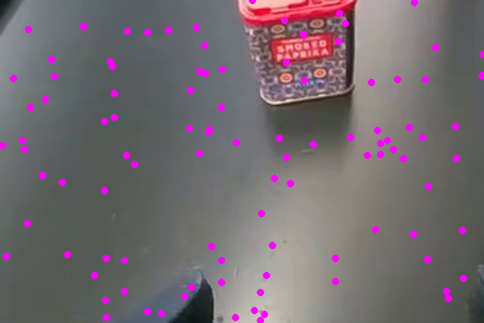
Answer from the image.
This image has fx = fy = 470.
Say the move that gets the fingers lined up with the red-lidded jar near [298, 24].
left: 0.3in, up: 2.5in
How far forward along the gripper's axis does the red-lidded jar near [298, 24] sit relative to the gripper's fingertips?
7.5in
